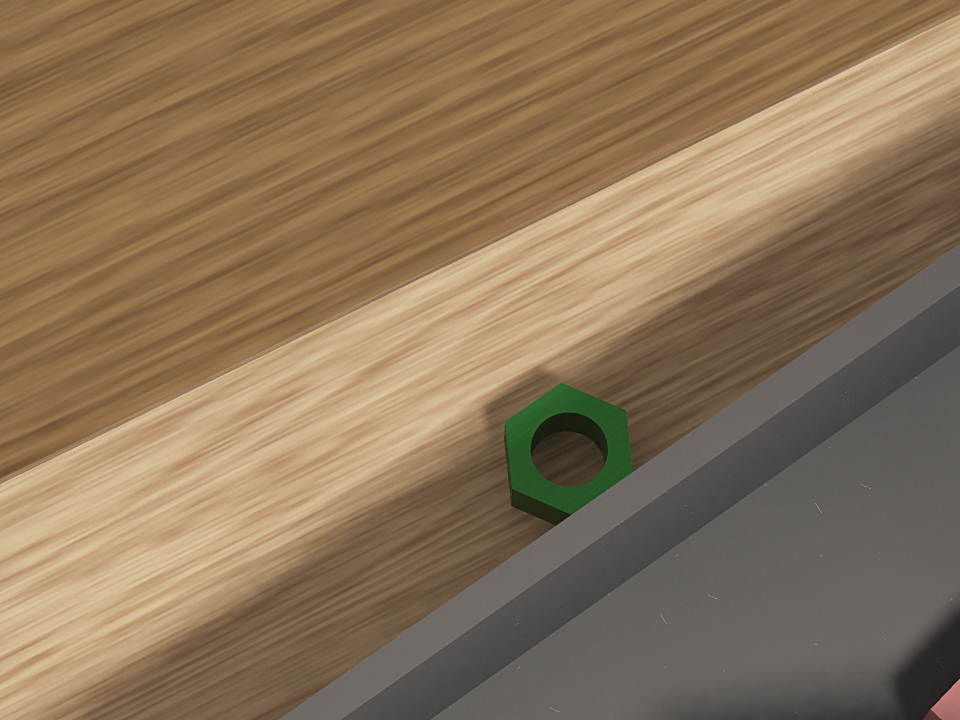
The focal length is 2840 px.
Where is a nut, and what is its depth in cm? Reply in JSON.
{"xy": [559, 418], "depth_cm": 75.2}
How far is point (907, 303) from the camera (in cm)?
69.6
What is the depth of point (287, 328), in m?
1.606
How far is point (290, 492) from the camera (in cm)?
75.8
